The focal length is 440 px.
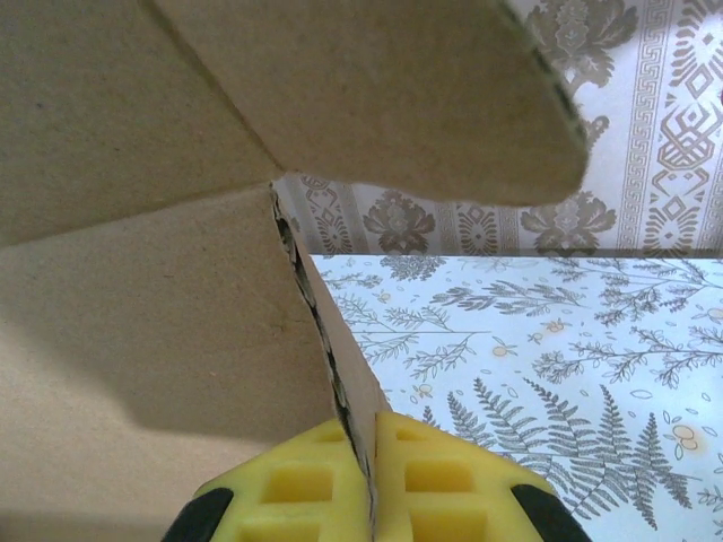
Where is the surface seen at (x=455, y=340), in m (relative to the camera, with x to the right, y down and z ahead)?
(0.064, 0.049, 0.313)

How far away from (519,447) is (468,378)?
54 mm

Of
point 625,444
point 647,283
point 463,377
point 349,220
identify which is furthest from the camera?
point 349,220

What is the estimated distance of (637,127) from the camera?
0.948 feet

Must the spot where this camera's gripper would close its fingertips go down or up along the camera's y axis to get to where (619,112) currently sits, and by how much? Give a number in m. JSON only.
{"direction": "up", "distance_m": 0.140}

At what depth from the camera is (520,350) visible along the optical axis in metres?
0.292

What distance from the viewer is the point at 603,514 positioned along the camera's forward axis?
207mm

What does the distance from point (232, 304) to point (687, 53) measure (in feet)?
1.007

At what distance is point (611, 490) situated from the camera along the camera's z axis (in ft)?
0.702

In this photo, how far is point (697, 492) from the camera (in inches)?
8.06

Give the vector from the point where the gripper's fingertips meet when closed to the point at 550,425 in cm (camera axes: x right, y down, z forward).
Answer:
(10.4, 5.2, 15.4)

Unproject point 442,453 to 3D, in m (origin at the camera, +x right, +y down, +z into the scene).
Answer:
(0.013, 0.030, 0.073)

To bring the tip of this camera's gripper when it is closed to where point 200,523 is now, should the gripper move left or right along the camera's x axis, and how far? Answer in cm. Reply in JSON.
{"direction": "left", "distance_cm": 2.2}

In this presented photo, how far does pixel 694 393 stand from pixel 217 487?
0.271 meters

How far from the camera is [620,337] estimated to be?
0.281m

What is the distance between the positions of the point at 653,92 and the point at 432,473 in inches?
11.87

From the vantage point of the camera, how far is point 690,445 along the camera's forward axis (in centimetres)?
22.1

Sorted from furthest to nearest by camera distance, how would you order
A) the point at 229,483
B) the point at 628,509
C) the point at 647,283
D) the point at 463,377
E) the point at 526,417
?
the point at 647,283
the point at 463,377
the point at 526,417
the point at 628,509
the point at 229,483

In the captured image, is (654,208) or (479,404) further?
(654,208)

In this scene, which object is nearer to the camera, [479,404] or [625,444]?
[625,444]

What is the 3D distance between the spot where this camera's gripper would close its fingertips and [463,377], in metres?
0.206

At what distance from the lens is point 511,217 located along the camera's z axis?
1.191 feet

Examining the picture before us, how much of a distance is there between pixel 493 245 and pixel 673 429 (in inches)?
7.73

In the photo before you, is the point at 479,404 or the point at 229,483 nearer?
the point at 229,483

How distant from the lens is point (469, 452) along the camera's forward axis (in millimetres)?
73

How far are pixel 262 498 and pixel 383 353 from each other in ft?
0.848

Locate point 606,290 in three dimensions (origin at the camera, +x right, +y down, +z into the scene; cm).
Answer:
(17.2, 1.4, 31.3)
